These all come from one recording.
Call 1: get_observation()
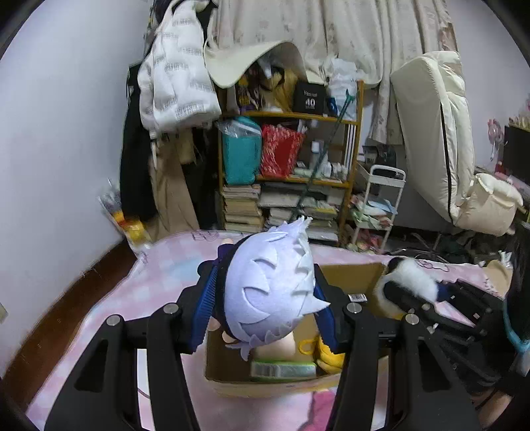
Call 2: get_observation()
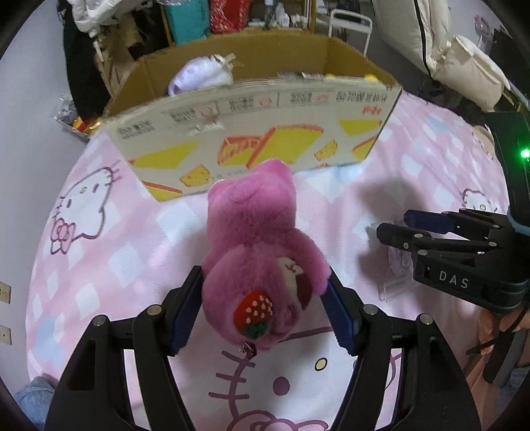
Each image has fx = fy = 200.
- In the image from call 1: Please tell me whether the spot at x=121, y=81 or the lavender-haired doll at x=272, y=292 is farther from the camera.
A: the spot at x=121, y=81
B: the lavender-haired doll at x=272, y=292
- A
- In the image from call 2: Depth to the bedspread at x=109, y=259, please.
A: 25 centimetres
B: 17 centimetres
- B
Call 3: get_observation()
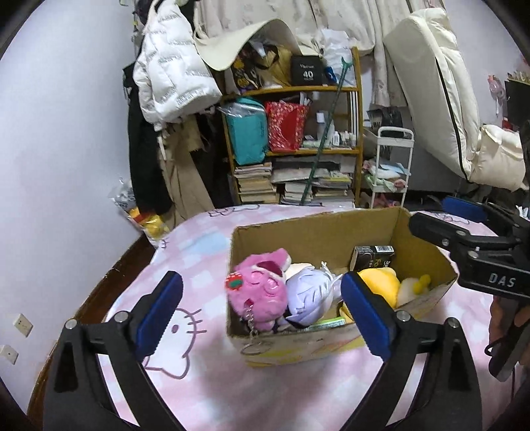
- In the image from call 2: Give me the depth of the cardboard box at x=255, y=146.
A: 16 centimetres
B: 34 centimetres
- A
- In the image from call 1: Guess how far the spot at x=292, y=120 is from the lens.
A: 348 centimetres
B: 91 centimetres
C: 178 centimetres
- B
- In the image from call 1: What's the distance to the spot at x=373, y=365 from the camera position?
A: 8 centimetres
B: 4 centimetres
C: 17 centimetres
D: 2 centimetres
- B
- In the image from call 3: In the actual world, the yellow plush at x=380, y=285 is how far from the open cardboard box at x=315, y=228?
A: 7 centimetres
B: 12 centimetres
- B
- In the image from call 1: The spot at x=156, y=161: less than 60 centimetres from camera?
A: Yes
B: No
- B
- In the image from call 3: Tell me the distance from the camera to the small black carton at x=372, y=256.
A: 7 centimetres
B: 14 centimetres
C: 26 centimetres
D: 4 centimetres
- C
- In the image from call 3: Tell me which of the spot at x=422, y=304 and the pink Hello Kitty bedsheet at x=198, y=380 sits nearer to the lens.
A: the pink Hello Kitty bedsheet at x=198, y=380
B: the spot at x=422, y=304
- B
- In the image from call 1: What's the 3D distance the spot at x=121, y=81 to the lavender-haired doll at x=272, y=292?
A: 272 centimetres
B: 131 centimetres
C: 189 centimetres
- B
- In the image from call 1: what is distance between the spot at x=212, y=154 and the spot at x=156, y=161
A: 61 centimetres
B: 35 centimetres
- B
